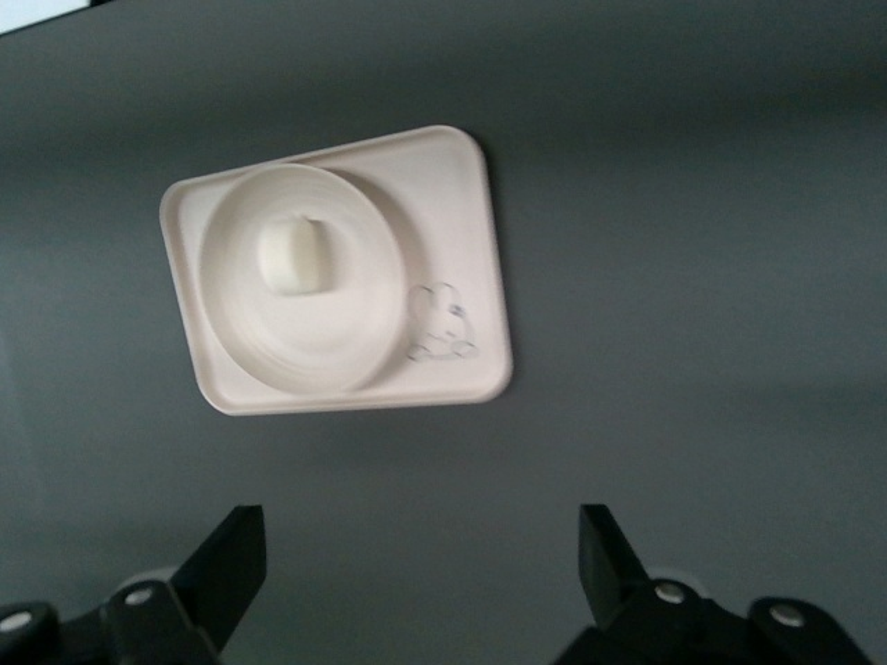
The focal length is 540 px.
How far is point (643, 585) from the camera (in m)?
0.112
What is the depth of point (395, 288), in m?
0.449
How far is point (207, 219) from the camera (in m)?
0.475
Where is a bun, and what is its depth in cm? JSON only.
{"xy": [294, 258], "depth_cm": 45.9}
